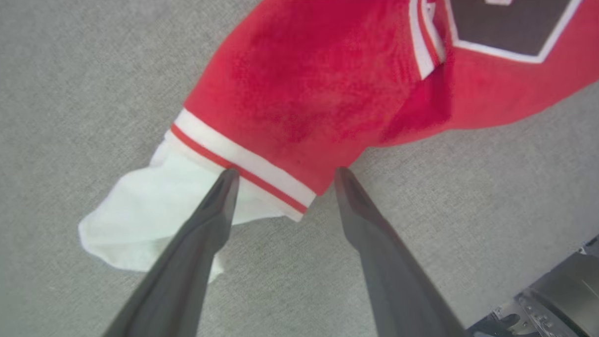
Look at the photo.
[INFO] the spot at pixel (253, 229) distance from viewpoint: 0.152 m
[INFO] camera range to the spot at pixel (176, 73): 0.137 m
[INFO] range to the spot at pixel (369, 165): 0.144 m
[INFO] camera proximity the spot at pixel (518, 257) vs the spot at pixel (113, 33): the spot at pixel (113, 33)
[INFO] depth reading for the spot at pixel (443, 192): 0.149 m
